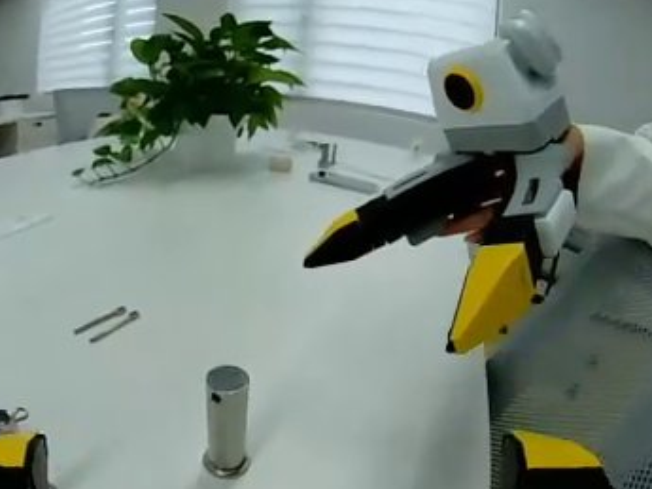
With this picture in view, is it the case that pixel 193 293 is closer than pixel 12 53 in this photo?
Yes

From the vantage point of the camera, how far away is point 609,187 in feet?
0.67

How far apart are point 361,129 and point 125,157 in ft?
6.12

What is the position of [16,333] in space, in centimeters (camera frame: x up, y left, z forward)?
(-6.8, 24.2, 24.1)

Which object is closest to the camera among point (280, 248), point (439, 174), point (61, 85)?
point (439, 174)

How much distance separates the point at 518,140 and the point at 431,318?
8.77 inches

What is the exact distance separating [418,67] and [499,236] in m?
2.32

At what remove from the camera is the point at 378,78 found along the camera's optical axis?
2.25 m

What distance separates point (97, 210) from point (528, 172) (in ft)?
1.83

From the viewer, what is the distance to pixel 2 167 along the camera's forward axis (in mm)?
746

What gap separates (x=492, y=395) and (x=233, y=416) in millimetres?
224

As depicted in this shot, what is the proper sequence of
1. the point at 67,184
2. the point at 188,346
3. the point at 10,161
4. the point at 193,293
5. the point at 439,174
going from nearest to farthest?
the point at 439,174 < the point at 188,346 < the point at 193,293 < the point at 67,184 < the point at 10,161

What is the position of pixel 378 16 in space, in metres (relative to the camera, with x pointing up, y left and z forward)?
(1.373, -0.360, 2.134)

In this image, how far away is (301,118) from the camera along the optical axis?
2411 millimetres

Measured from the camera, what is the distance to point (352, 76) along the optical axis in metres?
2.29

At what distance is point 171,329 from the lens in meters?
0.30

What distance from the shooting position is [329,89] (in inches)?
92.34

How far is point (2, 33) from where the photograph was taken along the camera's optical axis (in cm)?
302.0

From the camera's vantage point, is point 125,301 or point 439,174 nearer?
point 439,174

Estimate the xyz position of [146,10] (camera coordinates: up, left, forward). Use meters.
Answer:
(1.874, 1.324, 2.530)

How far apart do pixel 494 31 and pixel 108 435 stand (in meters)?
2.53

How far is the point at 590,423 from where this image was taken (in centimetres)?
19.9

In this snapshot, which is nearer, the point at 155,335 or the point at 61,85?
the point at 155,335
